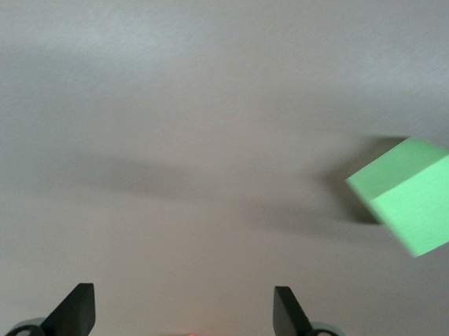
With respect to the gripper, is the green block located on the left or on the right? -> right
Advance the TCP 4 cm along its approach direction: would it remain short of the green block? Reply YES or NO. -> YES
